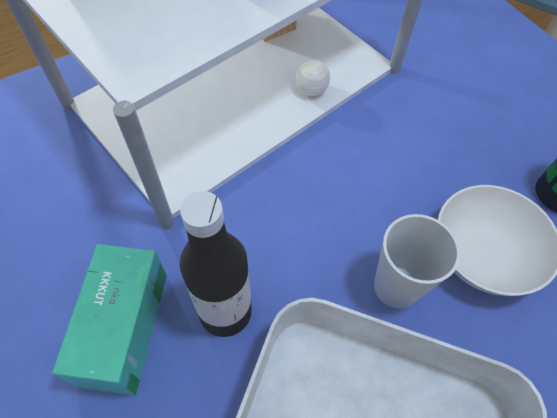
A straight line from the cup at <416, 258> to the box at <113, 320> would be 0.33 m long.
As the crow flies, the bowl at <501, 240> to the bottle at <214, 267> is 0.38 m.
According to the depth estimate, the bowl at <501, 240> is 0.60 m from the camera.
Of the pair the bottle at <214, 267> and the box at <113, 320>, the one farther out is the box.
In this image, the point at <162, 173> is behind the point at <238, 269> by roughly 0.21 m.
